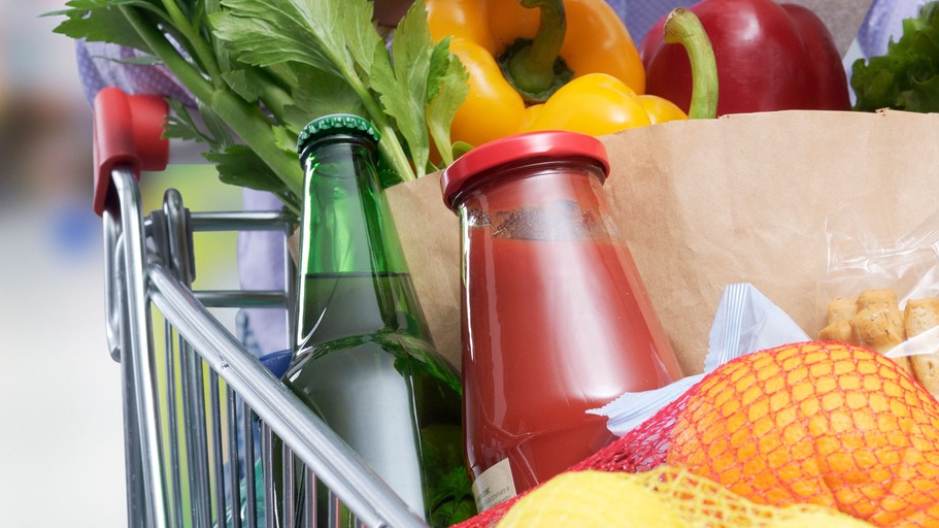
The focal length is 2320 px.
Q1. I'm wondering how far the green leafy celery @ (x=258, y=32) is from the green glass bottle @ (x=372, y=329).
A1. roughly 14.9 cm

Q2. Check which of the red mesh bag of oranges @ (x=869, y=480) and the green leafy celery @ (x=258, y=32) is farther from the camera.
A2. the green leafy celery

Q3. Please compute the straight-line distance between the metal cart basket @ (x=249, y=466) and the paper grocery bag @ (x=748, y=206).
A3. roughly 24.0 cm

